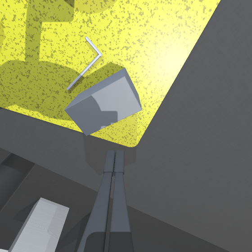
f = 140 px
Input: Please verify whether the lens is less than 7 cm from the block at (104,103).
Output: Nope.
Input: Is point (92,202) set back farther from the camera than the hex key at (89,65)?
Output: Yep.
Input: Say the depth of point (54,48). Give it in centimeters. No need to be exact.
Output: Close to 17 cm.
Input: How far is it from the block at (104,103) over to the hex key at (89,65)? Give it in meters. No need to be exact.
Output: The distance is about 0.07 m.
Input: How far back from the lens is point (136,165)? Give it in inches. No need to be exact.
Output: Close to 11 in.
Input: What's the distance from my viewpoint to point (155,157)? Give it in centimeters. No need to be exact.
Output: Estimated at 28 cm.
